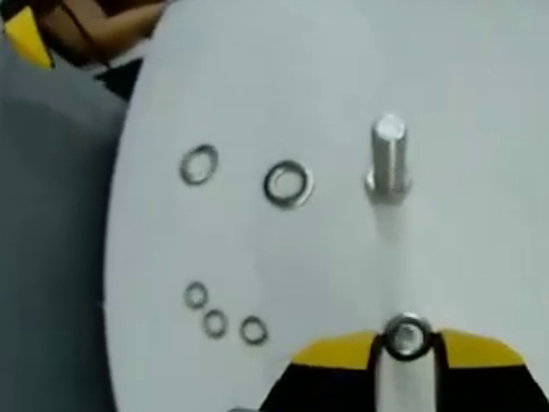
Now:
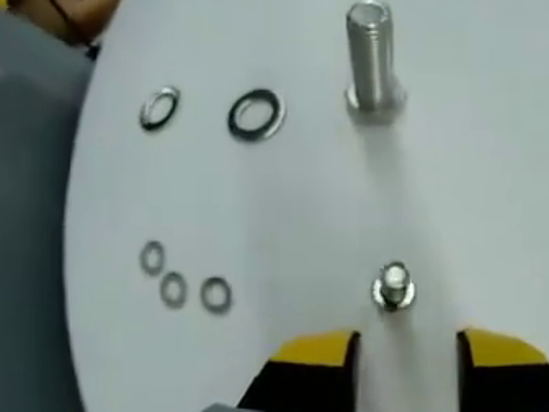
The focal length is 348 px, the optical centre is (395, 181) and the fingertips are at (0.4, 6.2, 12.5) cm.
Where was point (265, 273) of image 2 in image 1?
[294, 319]
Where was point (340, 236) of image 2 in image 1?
[357, 292]
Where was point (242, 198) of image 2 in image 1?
[276, 255]
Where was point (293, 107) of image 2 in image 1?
[319, 180]
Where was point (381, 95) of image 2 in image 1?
[395, 182]
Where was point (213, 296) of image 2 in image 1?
[251, 332]
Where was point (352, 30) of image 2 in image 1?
[375, 140]
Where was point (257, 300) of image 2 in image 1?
[288, 337]
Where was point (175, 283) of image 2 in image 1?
[217, 319]
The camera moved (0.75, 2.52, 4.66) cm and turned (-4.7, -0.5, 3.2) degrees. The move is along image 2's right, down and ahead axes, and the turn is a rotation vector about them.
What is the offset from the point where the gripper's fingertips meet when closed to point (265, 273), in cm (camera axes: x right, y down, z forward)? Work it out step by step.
Match in image 1: (294, 319)
Lens distortion: significant, but it mostly cancels in the depth
Corrected for the turn = (294, 319) rotated by (4.7, 0.5, -3.2) degrees = (307, 292)
Shift in x = 307 - 265 = 42 px
Pixels from centre = 307 - 395 = -88 px
Depth = (focal length × move right - pixels from centre × move ahead) / shift = (348 × 0.75 - (-88) × 4.66) / 42 = (261 - (-410.08)) / 42 = 671.08 / 42 = 16.0 cm
Right of the camera ≈ -6.4 cm
Down from the camera ≈ 4.6 cm
From the fingertips = (right, down, depth) - fingertips = (-6.4, 4.6, 16.0) - (0.4, 6.2, 12.5) = (-6.8, -1.6, 3.5) cm
Between the fingers? no
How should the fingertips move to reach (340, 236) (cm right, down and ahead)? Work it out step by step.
Match in image 1: (357, 292)
Lens distortion: too large to triangulate
Estimated depth ≈ 16.2 cm
Right of the camera = (x - centre x) × depth / focal length = (340 - 395) × 16.2 / 348 = -2.6 cm
Down from the camera = (y - centre y) × depth / focal length = (236 - 181) × 16.2 / 348 = 2.6 cm
From the fingertips = (right, down, depth) - fingertips = (-2.6, 2.6, 16.2) - (0.4, 6.2, 12.5) = (-3.0, -3.6, 3.7) cm
Between the fingers? no
